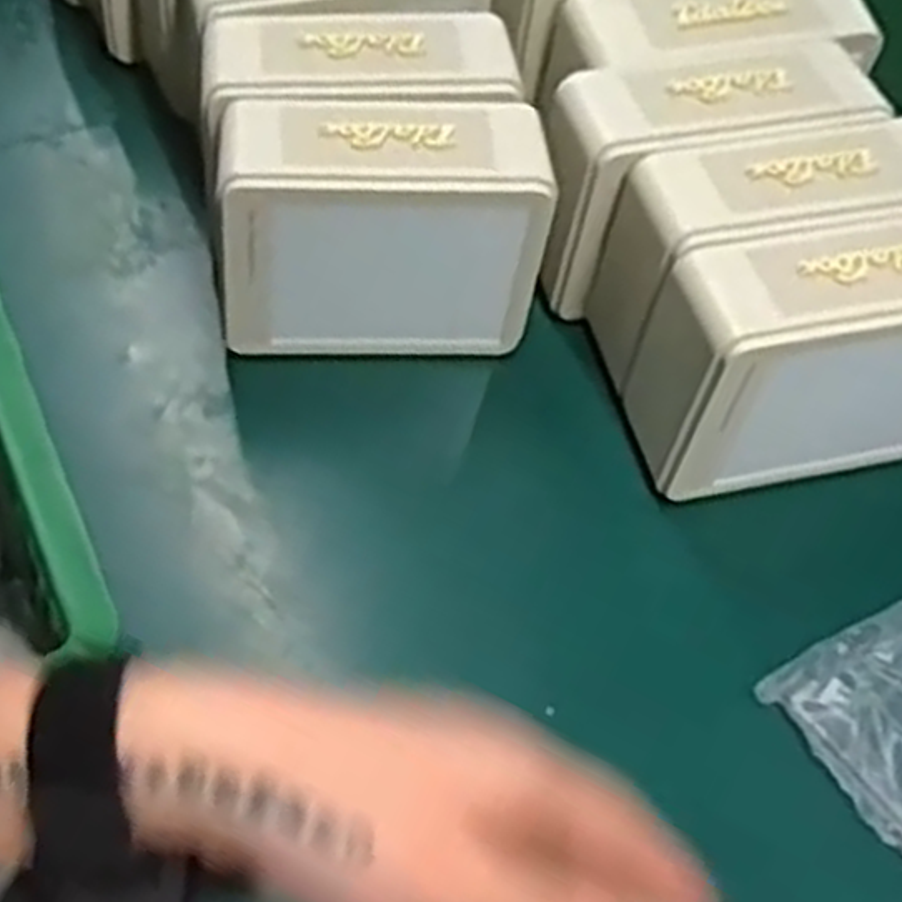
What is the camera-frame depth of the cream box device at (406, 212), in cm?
55.2
